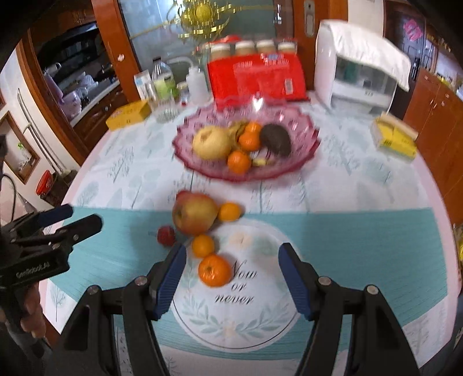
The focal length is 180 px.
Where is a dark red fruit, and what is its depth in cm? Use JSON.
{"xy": [166, 234], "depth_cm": 25.1}
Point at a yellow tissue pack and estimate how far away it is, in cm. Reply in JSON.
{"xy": [134, 112], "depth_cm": 49.7}
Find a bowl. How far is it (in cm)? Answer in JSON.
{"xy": [257, 110], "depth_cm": 38.6}
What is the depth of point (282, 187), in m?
0.307
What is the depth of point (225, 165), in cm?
31.9
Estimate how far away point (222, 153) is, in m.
0.292
